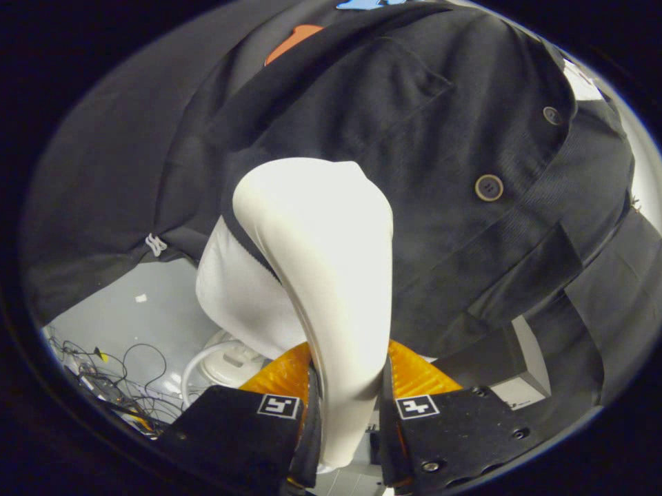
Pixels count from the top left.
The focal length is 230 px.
State how much farther from the camera the white steamer handle at pixel x=341, y=386 is than pixel x=264, y=395.
2.5 centimetres.
I'd like to know which is nearer the camera: pixel x=466, y=394 or pixel x=285, y=365.
Pixel x=466, y=394.
Depth reading at pixel x=427, y=402?
5.6 centimetres.
What is the distance between the camera and pixel x=319, y=332?
9.8 centimetres.
how far between the white steamer handle at pixel x=341, y=386 and pixel x=264, y=395
4.1 centimetres.
From this vantage point, how far off is pixel x=277, y=364?
10.0 centimetres.
Find the distance between pixel x=313, y=373 and the camera.
9.3 centimetres.
